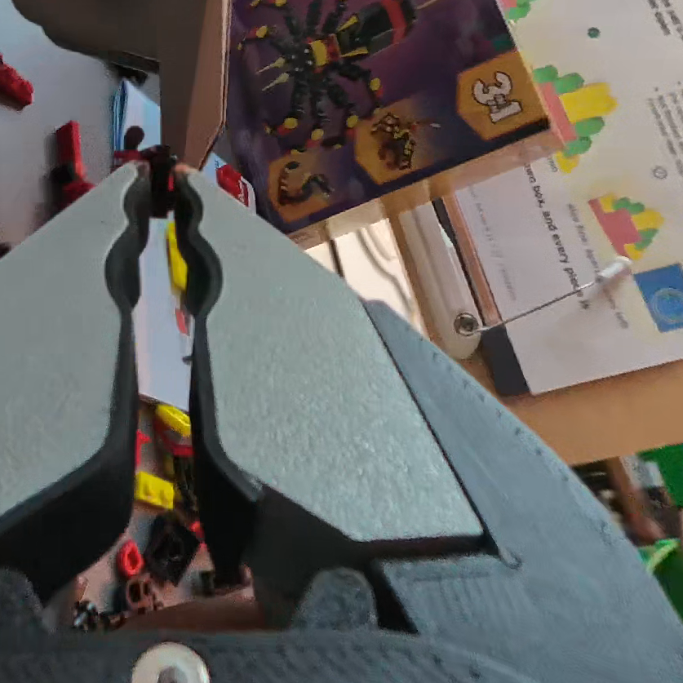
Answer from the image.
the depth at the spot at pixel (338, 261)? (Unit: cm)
43.5 cm

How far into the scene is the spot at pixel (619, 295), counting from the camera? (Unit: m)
0.386 m

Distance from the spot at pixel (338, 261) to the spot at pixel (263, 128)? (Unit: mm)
122 mm

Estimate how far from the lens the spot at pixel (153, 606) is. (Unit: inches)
7.6 in

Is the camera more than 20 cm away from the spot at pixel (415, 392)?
no

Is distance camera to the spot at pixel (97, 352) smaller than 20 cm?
yes

